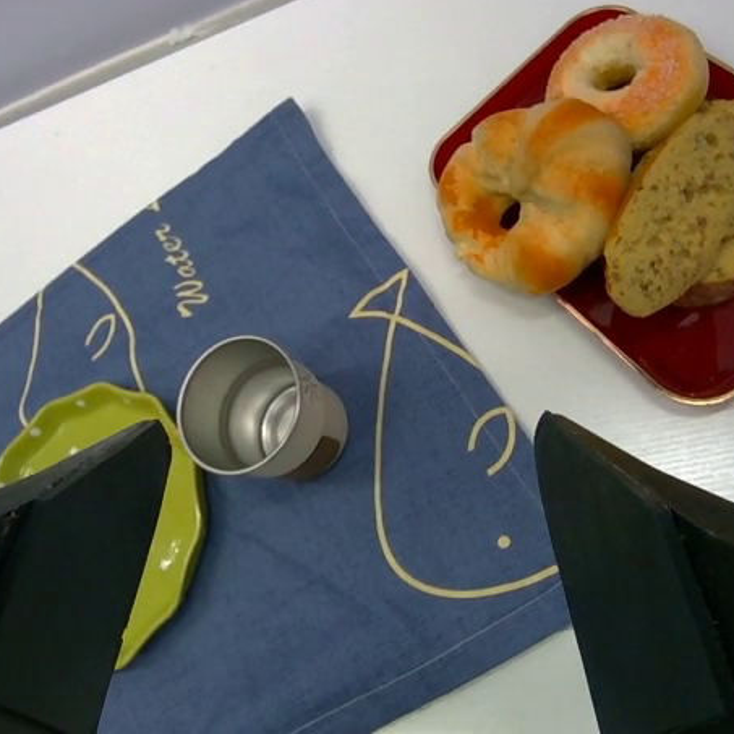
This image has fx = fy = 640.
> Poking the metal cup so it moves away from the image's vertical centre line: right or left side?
right
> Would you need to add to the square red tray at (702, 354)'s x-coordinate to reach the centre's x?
no
